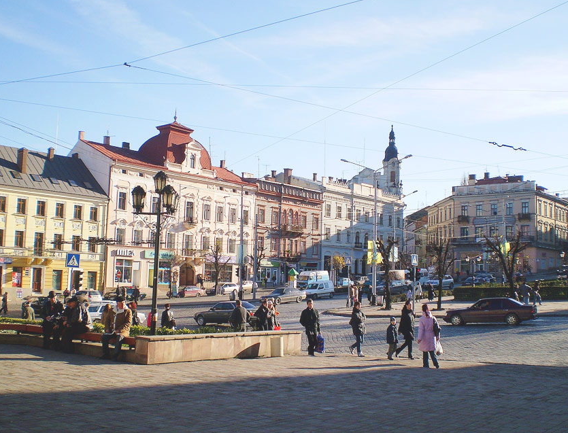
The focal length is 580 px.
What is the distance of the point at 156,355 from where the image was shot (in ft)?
43.1

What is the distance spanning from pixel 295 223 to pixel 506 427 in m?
63.0

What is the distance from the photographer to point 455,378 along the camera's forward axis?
40.2ft

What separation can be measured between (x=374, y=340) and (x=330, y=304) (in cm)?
2205

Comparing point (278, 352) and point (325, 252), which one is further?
point (325, 252)

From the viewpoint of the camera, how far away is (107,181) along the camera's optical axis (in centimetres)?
1985

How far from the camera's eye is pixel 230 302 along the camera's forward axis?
32297 mm

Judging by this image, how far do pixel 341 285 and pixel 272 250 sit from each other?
9.95 metres

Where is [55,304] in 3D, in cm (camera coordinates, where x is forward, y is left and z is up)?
(1600, 630, -242)

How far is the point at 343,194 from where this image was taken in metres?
76.1

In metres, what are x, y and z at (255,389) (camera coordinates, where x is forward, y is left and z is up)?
(10.18, 0.50, -3.04)

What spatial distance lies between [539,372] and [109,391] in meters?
8.88

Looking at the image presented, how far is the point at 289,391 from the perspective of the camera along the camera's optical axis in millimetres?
10114

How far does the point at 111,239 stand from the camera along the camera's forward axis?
613 inches

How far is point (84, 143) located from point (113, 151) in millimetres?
2888

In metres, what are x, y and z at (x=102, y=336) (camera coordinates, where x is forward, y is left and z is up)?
(14.01, 4.38, -2.89)

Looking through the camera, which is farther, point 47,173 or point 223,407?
point 47,173

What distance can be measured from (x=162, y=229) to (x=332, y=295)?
17.8 metres

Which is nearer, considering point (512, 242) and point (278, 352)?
point (278, 352)

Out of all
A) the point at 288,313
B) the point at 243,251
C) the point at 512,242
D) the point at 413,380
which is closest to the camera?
the point at 413,380

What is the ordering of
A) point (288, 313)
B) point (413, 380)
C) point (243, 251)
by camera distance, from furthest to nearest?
point (243, 251) → point (288, 313) → point (413, 380)

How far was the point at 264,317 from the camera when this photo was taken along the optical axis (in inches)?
731

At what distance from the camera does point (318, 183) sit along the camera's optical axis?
246 ft
